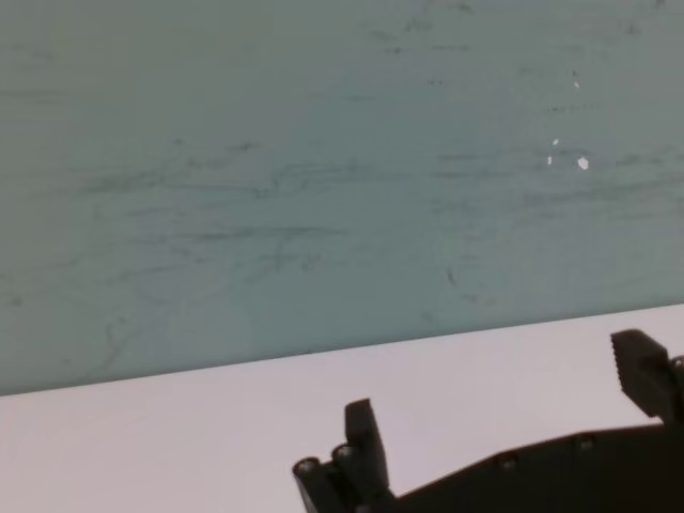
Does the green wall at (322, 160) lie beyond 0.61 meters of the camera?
no
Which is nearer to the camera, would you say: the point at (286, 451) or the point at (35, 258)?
the point at (286, 451)
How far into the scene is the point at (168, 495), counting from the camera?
0.340 meters
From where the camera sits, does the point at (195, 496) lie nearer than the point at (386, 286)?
yes
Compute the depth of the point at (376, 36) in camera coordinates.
0.443 meters
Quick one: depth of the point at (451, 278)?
0.501 meters
